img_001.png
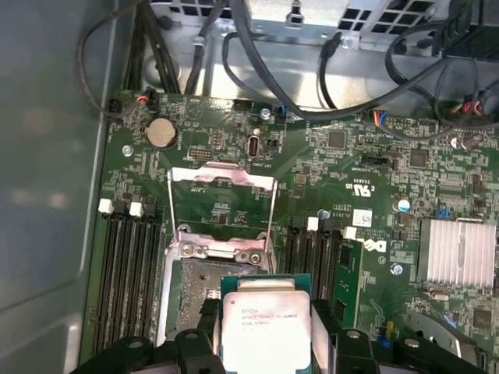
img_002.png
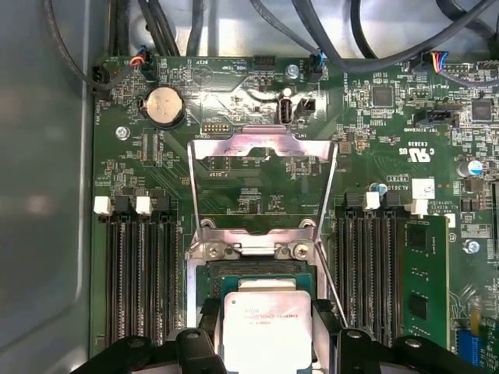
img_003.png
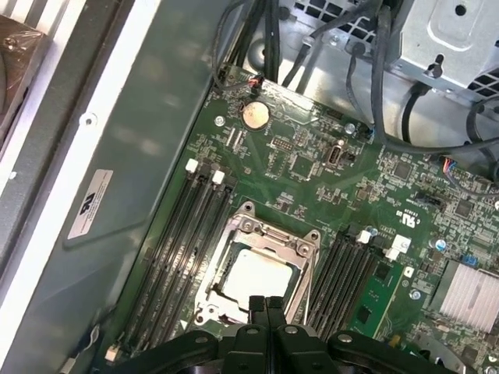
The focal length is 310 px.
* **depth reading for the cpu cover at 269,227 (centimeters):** 23
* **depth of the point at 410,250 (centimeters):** 24
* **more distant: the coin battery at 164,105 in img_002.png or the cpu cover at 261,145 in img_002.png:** coin battery
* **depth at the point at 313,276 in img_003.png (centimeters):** 24
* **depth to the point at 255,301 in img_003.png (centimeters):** 15
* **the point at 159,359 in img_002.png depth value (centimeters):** 10
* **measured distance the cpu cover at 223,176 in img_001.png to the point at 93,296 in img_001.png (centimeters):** 12
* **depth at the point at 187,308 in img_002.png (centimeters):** 17
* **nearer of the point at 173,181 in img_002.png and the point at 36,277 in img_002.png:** point at 36,277 in img_002.png
